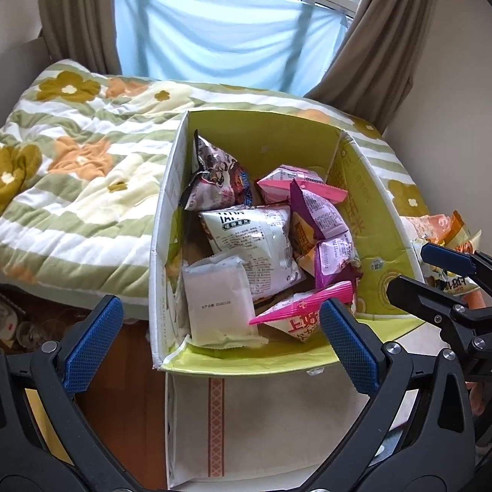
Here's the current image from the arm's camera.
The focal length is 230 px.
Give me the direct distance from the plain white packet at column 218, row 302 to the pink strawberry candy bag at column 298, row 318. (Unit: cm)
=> 7.9
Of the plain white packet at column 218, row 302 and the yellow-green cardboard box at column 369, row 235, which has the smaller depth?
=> plain white packet
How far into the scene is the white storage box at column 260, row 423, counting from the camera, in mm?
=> 194
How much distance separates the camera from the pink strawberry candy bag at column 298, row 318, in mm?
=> 206
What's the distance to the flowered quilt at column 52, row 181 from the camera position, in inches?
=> 21.2
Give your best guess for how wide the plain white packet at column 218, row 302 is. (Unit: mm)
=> 65
